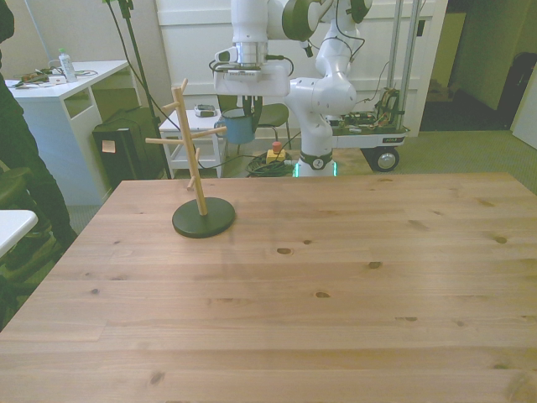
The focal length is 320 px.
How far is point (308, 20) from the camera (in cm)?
76.2
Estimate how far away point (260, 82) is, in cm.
81.7
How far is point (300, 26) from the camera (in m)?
0.765
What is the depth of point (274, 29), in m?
0.799
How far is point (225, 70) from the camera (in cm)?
82.7
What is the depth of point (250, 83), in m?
0.825
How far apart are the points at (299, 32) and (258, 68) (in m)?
0.128
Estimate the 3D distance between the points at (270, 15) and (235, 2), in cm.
9.5
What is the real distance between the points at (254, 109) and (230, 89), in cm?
8.1
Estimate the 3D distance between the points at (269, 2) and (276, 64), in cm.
15.1
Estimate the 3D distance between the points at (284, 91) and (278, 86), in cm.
1.9
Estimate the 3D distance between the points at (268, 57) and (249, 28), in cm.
8.0
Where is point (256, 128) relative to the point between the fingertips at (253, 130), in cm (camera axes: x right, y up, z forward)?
0.7, 0.4, -1.2
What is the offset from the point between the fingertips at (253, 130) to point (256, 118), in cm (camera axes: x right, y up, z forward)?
0.8, 2.5, -2.8
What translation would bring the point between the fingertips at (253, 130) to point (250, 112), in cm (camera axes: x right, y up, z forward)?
-0.8, 4.0, -3.1
